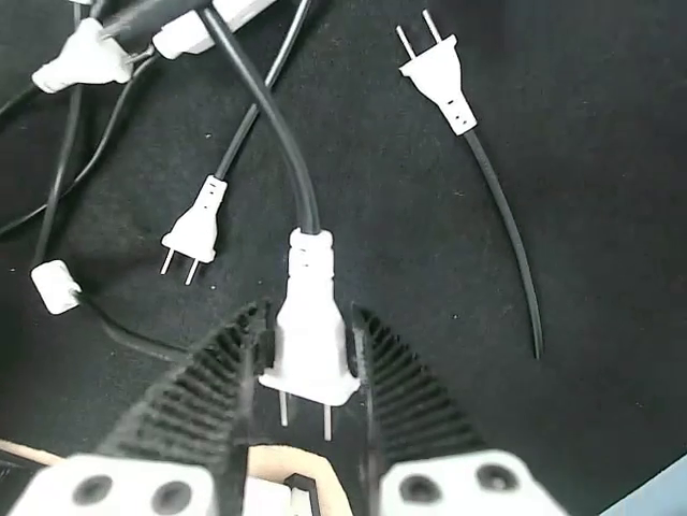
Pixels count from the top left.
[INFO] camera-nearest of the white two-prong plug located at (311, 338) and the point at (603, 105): white two-prong plug located at (311, 338)
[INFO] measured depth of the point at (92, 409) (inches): 10
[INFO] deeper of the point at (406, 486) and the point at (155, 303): point at (155, 303)
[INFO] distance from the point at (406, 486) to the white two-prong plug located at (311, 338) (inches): 2
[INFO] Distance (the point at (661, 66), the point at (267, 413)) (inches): 10
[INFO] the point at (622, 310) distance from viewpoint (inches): 10
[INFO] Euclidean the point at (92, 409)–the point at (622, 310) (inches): 11
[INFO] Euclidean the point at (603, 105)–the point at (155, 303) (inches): 9
